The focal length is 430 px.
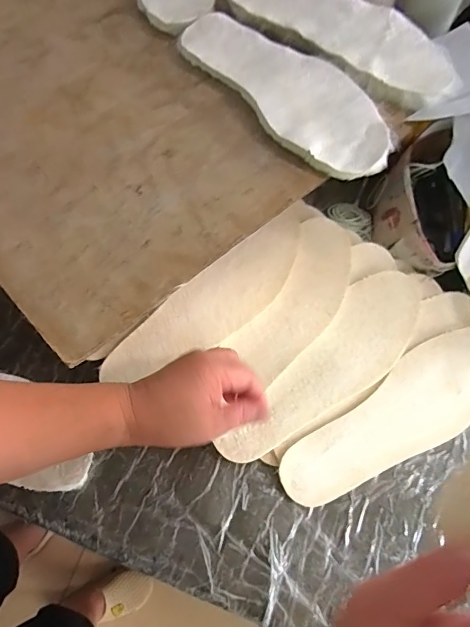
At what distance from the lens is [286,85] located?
46.8cm

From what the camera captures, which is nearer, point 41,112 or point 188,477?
point 188,477

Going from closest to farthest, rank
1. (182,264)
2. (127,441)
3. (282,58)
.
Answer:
(127,441)
(182,264)
(282,58)

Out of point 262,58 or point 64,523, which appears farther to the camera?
point 262,58

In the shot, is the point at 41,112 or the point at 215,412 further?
the point at 41,112

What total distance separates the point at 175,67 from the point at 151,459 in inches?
16.82

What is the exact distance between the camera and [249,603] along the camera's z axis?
371 mm

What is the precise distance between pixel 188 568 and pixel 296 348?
24.2 centimetres

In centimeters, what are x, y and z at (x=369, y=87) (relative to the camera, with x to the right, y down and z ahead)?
(12.7, -21.2, 46.6)

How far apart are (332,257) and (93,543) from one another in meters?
0.383

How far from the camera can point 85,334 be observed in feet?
1.157

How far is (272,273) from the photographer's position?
0.465 metres

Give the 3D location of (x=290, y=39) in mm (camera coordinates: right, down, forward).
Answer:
(57, -286, 520)

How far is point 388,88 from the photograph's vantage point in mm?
458

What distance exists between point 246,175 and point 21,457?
31.8cm

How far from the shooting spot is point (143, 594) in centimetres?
97.0

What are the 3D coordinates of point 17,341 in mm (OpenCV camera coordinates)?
(-245, 35, 472)

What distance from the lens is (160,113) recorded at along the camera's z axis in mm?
490

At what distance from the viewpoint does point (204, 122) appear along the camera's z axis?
47.9 cm

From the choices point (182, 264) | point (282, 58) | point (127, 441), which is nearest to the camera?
point (127, 441)

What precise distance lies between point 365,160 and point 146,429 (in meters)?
0.304

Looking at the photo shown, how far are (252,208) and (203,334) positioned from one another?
5.02 inches

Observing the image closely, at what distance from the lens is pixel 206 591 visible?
1.222 feet
